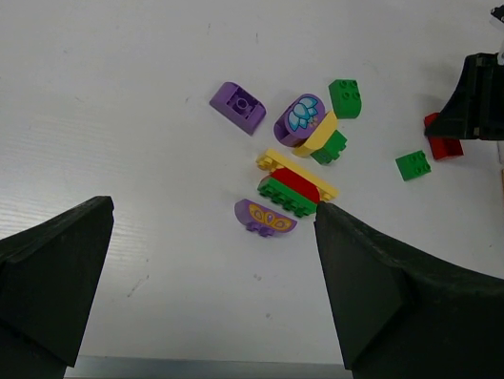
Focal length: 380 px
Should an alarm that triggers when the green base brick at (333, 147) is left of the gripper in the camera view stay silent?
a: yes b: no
a
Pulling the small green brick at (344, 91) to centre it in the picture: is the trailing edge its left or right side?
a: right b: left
a
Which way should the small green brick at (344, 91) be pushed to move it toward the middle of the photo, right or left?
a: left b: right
a
